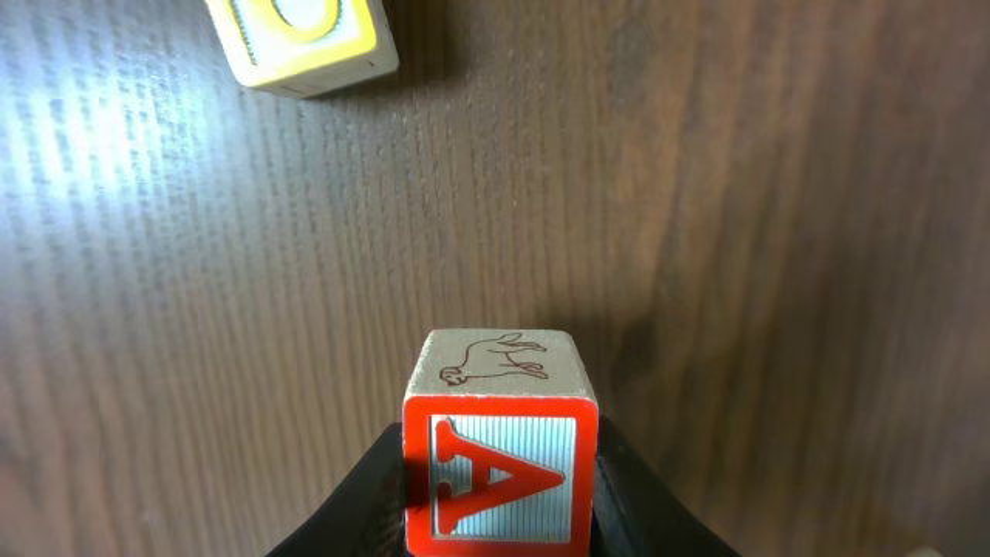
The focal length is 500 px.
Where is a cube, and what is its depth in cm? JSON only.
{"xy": [500, 407], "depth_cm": 7.3}
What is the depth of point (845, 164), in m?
0.138
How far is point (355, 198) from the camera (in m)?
0.136
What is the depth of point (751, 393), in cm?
15.4
